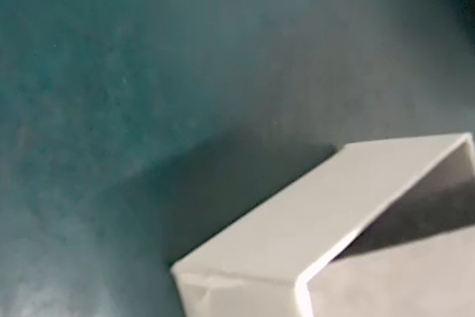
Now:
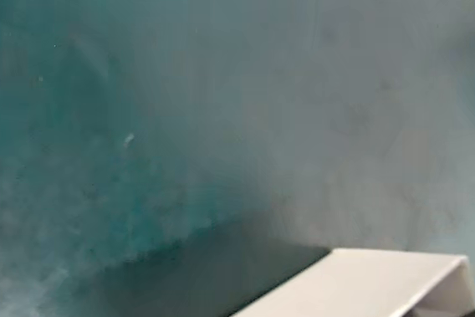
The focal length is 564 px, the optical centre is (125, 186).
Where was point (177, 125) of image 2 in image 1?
out of view
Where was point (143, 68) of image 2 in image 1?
out of view
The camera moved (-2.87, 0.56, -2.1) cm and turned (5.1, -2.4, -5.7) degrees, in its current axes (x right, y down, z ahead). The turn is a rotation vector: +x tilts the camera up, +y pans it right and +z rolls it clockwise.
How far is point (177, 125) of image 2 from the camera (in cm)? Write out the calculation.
Match in image 1: out of view, so can't triangulate
Depth ≈ 11.6 cm
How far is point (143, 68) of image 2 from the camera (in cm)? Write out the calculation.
Match in image 1: out of view, so can't triangulate
Depth ≈ 11.1 cm
